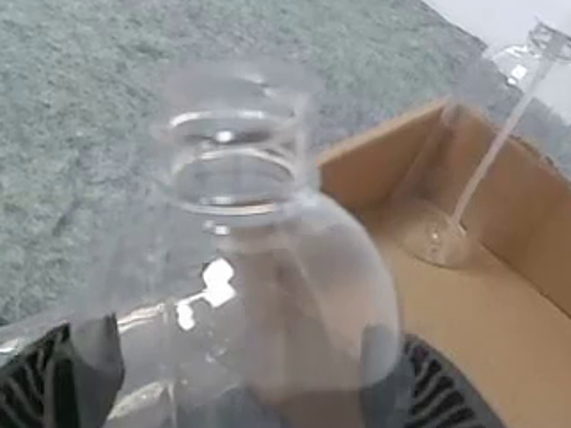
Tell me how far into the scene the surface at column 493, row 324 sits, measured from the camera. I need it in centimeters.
About 34 cm from the camera.
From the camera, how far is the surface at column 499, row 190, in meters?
0.35 m, roughly.
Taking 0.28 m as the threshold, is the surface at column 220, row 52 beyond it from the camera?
yes
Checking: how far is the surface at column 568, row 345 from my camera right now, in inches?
About 14 in.
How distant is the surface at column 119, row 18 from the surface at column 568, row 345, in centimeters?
The distance is about 26 cm.
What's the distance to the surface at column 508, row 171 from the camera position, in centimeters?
34 cm, roughly.
